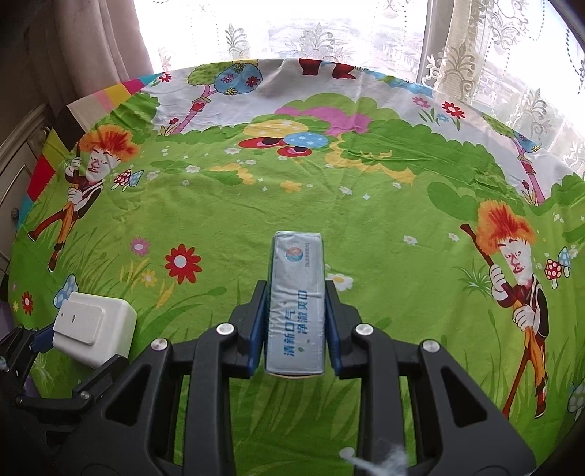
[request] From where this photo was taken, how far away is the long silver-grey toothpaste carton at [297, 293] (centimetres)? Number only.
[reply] 9.8
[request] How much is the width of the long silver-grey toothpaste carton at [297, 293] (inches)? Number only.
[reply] 1.0
